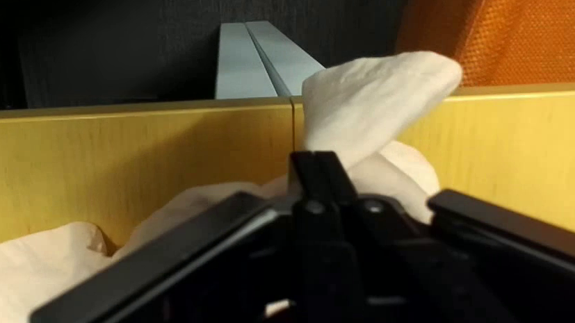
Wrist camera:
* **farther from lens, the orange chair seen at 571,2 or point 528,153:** The orange chair seen at 571,2.
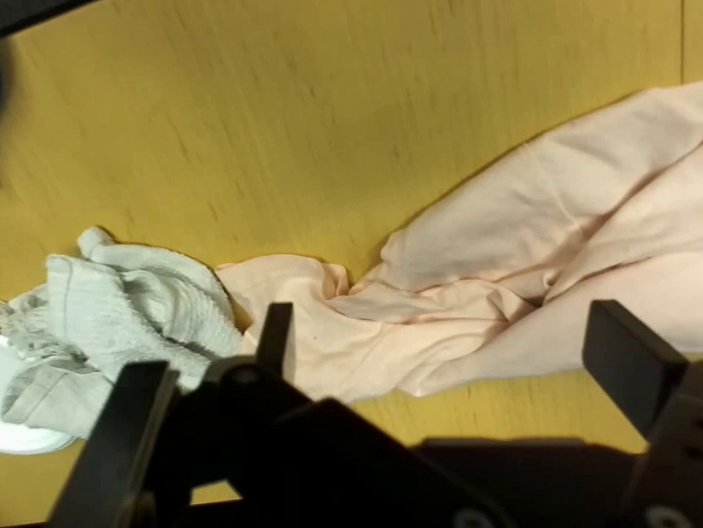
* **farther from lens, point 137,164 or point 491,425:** Point 491,425.
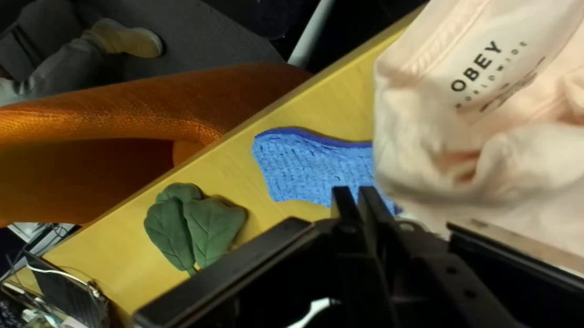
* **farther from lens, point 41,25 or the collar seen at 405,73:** Point 41,25.
